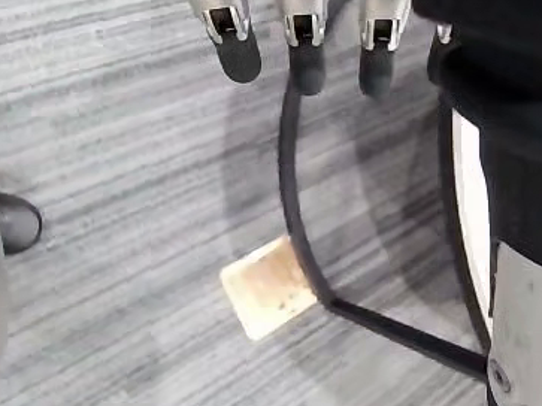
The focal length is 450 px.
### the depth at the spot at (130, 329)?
about 0.581m

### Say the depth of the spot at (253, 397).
about 0.626m

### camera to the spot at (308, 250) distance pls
about 0.629m

